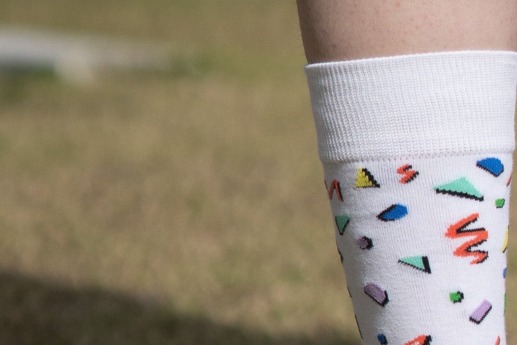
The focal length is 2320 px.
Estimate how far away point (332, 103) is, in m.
0.969
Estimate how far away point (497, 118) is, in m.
0.972
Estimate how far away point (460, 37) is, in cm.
95.8
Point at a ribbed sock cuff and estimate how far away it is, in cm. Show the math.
Pixel: (415, 104)
Edge pixels: (314, 112), (515, 96)
Apparent size = √((515 − 314)² + (112 − 96)²) = 202 px
Physical size ≈ 8.4 cm
Depth = focal length × physical size ÷ apparent size = 2320 × 8.4 ÷ 202 = 96.5 cm
